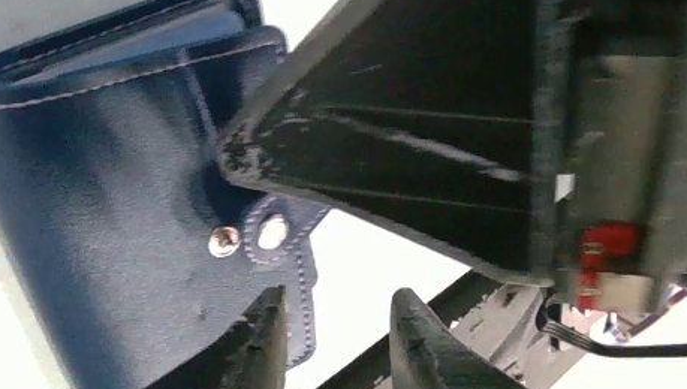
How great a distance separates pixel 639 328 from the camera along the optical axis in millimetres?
422

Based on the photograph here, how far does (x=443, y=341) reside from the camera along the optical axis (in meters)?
0.107

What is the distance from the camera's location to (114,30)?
14.5 cm

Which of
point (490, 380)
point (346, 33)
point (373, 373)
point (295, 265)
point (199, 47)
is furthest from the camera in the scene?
point (373, 373)

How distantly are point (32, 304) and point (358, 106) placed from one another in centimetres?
9.4

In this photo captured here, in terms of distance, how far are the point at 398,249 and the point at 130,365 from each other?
0.365 ft

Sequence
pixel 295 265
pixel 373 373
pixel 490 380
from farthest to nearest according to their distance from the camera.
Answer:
pixel 373 373
pixel 295 265
pixel 490 380

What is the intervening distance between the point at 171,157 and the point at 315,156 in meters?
0.036

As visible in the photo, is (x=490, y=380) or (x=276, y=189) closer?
(x=490, y=380)

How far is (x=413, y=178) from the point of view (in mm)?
133

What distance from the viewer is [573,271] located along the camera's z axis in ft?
0.347

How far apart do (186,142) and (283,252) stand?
0.156 ft

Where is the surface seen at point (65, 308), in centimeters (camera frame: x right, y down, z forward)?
(-6.7, 2.8, 15.3)

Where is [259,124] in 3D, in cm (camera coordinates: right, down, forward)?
(-1.8, -1.5, 14.2)

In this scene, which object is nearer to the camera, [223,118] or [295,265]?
[223,118]

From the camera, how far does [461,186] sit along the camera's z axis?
12.9 cm

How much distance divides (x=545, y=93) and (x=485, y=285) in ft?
0.690

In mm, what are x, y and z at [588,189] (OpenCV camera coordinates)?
(36, -1, 94)

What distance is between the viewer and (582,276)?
10.5 centimetres

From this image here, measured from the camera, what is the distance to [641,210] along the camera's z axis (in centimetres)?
9.4

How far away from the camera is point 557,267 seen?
108mm

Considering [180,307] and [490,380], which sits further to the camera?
[180,307]

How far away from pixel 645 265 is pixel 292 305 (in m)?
0.122
